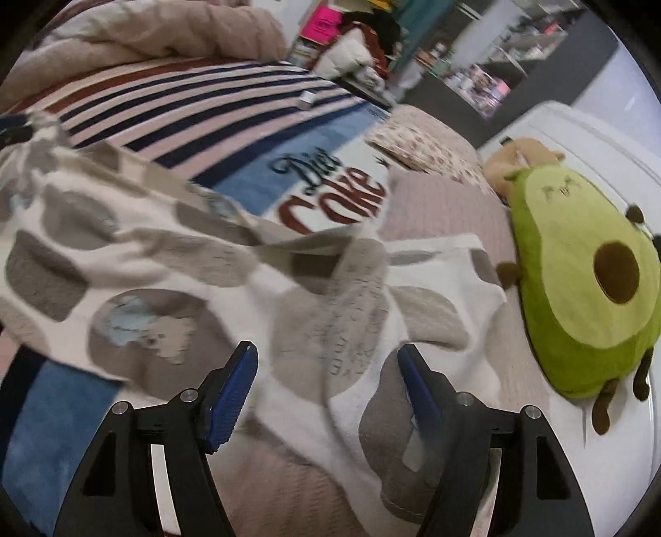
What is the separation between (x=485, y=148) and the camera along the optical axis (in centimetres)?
86.8

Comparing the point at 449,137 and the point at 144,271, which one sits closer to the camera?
the point at 144,271

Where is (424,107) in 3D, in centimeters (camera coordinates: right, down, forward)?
(44.7, -78.1, 87.5)

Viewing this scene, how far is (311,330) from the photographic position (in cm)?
16.3

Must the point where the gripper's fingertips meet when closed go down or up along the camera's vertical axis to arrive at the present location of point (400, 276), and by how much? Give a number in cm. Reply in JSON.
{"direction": "up", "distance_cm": 4.1}

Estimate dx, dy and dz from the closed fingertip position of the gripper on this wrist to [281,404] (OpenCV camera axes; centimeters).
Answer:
(-2.6, 3.5, 0.6)

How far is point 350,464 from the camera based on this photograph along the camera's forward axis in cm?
10.7

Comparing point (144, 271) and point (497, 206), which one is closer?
point (144, 271)

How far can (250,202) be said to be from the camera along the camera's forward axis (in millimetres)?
265

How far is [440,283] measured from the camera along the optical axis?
20.5 cm

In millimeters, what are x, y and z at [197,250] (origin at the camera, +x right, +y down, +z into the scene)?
(-97, -24, 178)

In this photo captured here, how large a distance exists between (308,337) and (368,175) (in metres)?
0.346

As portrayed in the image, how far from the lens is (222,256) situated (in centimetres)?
18.1

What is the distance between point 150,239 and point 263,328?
116 millimetres

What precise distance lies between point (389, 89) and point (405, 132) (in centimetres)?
129.7

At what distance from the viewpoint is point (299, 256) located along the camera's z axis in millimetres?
193

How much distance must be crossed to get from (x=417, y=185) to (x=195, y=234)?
30.8cm

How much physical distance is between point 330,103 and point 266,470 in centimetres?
78.4

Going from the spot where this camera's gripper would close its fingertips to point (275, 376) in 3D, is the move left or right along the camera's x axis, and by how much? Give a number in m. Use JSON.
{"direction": "left", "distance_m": 0.031}

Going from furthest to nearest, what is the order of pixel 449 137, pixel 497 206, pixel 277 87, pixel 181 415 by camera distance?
pixel 449 137, pixel 277 87, pixel 497 206, pixel 181 415

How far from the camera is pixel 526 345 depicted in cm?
22.1

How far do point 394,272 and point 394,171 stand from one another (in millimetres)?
343

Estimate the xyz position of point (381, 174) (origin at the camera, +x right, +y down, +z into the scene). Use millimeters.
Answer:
(107, -202, 440)

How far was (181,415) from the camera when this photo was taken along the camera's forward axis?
0.063m

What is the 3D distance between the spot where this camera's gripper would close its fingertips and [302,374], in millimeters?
29

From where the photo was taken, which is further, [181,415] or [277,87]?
[277,87]

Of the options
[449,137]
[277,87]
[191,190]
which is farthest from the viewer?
[449,137]
